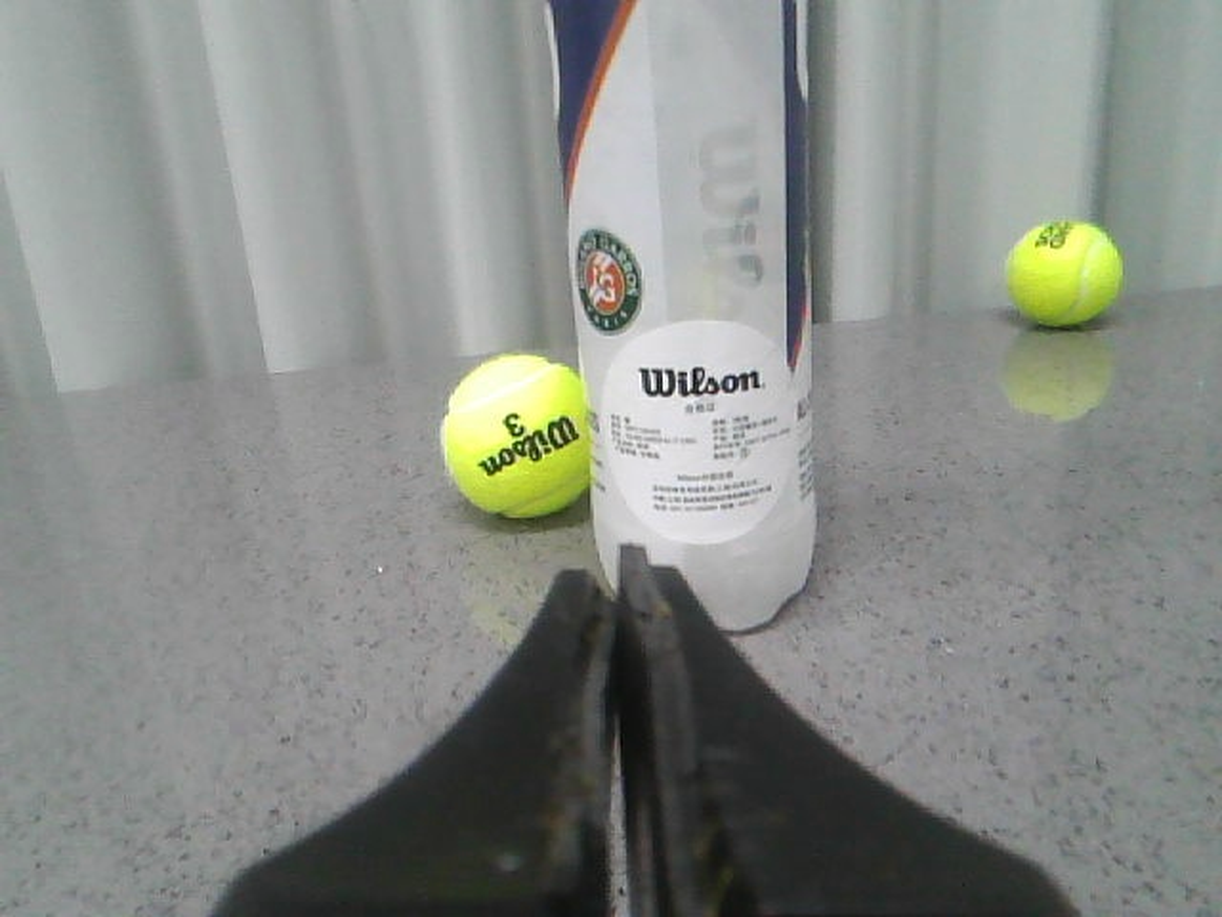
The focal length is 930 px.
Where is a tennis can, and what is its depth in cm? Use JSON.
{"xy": [697, 325], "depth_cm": 26.4}
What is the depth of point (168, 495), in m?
0.45
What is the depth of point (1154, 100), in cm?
67.1
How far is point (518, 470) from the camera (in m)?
0.36
